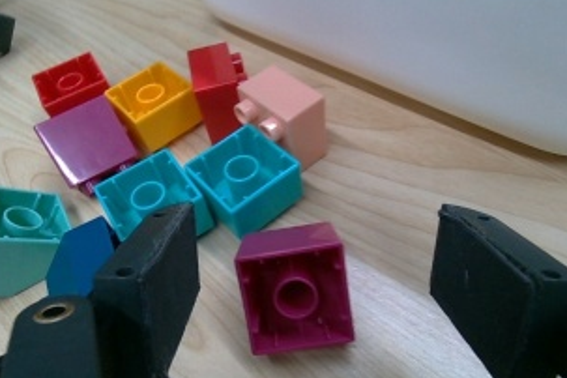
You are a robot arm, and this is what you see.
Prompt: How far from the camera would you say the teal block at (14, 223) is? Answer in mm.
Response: 147 mm or so.

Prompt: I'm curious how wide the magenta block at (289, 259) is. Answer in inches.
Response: About 1.2 in across.

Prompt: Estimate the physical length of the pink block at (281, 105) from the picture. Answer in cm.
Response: 4.1 cm, roughly.

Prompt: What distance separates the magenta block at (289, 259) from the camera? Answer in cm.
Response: Maybe 12.4 cm.

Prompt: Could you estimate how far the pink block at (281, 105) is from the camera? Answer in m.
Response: Roughly 0.153 m from the viewpoint.

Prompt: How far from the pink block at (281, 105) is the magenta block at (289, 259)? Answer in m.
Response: About 0.062 m.

